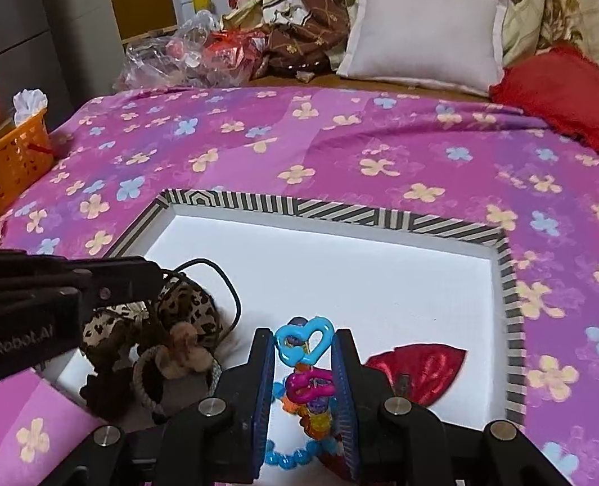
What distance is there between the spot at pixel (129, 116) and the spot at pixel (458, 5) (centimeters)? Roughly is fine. 85
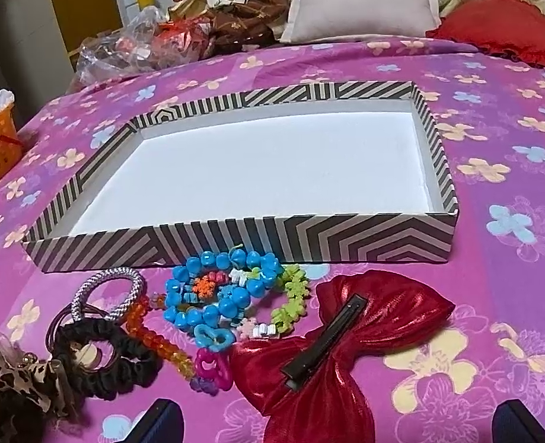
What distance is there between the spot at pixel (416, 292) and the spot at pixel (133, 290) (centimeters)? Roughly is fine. 17
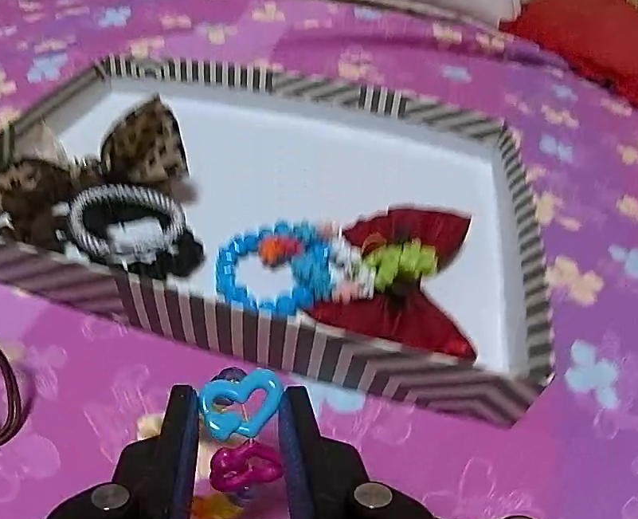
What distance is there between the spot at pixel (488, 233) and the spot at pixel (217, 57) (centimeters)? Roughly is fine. 31
